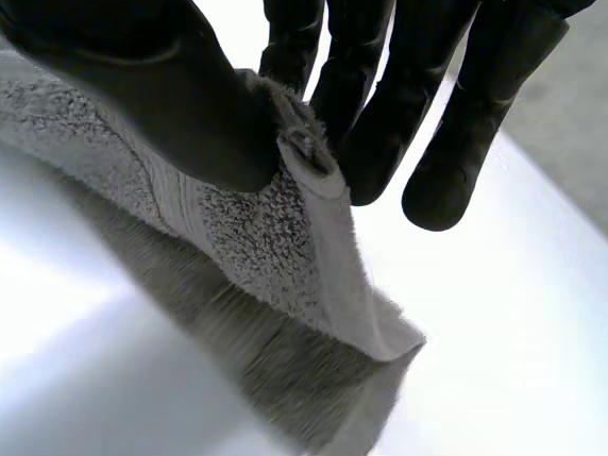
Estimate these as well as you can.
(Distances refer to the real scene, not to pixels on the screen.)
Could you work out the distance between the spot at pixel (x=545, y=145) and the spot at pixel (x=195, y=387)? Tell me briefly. Straight line: 645mm.
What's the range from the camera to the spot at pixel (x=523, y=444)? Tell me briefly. Close to 295mm.
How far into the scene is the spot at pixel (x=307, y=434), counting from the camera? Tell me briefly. Around 221mm.
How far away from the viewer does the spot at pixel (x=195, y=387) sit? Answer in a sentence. The camera is 207mm from the spot at pixel (x=195, y=387).
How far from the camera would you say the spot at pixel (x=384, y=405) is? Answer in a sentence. Its depth is about 254mm.
